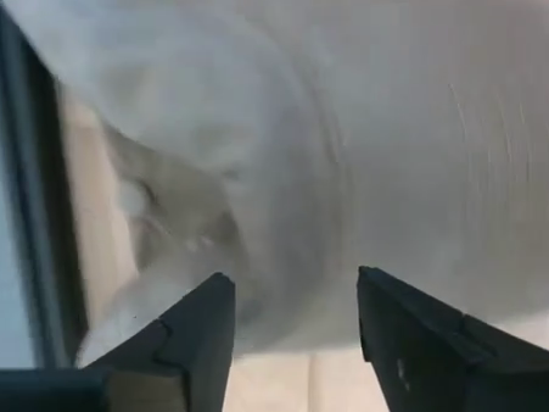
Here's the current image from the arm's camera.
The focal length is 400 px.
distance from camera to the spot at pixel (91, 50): 10.9 cm
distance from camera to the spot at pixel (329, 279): 12.8 cm
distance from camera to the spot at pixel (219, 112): 10.9 cm
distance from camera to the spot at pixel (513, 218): 12.3 cm
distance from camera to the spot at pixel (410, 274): 12.8 cm
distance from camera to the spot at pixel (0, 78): 16.2 cm
